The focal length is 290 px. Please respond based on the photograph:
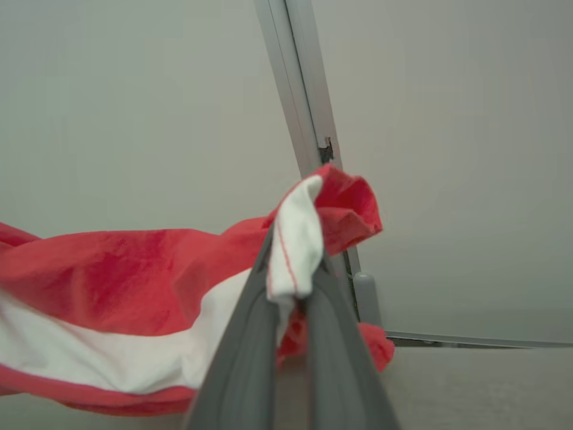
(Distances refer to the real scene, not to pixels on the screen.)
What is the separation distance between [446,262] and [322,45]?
39.0 cm

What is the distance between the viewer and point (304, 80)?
1.321 feet

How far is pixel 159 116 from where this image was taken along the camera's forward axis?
49.0cm

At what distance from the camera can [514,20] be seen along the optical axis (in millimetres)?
310

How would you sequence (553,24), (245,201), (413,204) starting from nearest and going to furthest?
(553,24) → (413,204) → (245,201)

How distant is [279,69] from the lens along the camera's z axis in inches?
15.93

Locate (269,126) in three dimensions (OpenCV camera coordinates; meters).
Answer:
(-0.026, -0.137, 0.448)

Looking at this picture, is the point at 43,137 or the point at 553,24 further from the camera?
the point at 43,137

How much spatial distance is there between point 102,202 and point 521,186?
75.4 centimetres

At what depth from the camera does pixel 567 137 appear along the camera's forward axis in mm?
347

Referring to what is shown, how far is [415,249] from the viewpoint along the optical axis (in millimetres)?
483

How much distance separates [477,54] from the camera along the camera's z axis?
13.19 inches

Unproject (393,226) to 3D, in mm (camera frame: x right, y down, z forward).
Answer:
(175, 19, 473)

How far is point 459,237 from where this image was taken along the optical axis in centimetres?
45.1

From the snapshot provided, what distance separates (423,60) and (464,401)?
0.373m

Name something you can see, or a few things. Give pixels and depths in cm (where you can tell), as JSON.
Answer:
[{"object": "cloth", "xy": [95, 298]}, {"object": "grey post", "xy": [298, 102], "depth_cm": 42.0}]

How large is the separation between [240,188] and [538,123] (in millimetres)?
440

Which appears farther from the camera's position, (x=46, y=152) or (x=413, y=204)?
(x=46, y=152)
